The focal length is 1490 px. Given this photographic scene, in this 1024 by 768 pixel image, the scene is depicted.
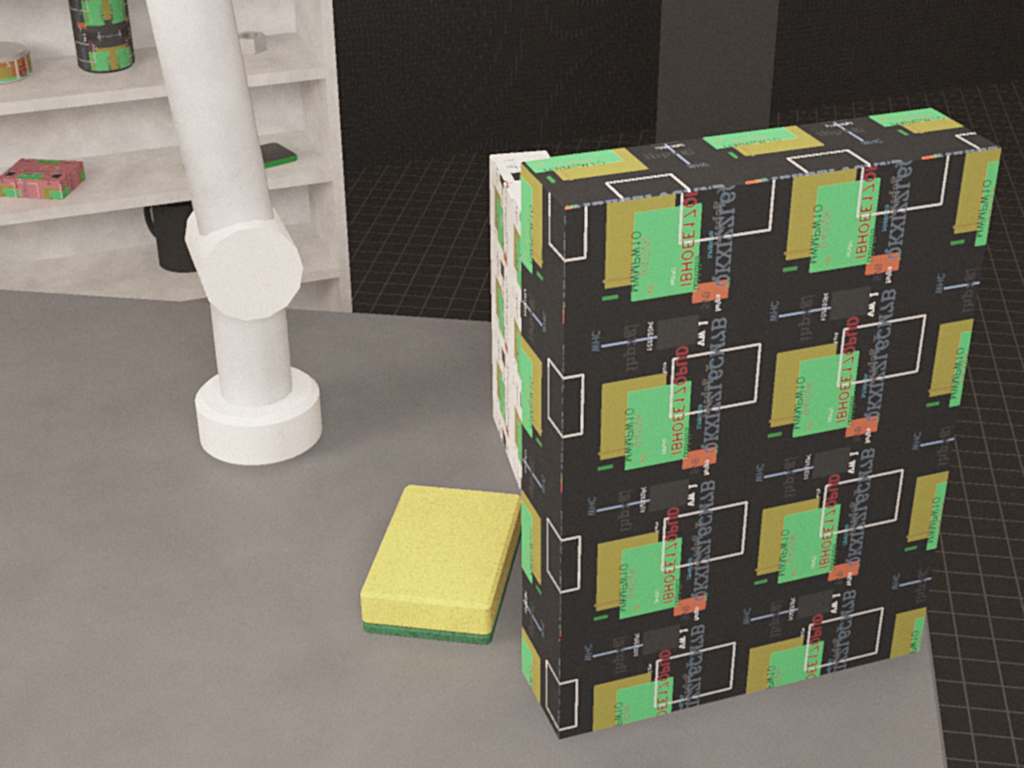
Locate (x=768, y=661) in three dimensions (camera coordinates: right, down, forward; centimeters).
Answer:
(12.5, 13.5, 72.5)

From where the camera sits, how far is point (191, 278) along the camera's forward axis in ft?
6.83

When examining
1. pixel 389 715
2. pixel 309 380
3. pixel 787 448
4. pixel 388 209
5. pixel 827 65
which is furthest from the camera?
pixel 827 65

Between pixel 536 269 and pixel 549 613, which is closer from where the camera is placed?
pixel 536 269

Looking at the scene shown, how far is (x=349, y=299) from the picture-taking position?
84.21 inches

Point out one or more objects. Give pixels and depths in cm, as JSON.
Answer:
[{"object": "box", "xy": [739, 405], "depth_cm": 64.4}]

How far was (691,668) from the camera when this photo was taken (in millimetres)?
710

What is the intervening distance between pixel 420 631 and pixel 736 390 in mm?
228

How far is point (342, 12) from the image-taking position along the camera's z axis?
311.5 centimetres

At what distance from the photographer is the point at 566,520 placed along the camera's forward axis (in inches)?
25.30

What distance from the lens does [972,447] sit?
225.6cm

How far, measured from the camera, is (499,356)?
91.6cm

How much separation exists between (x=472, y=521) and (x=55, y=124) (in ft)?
4.75

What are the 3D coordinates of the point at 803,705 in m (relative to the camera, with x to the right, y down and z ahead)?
(0.142, 0.156, 0.724)

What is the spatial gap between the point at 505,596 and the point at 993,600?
4.272 ft

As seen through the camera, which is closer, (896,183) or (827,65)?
(896,183)

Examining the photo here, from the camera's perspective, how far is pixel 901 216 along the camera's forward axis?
24.61 inches

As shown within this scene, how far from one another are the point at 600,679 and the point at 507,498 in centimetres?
16.6
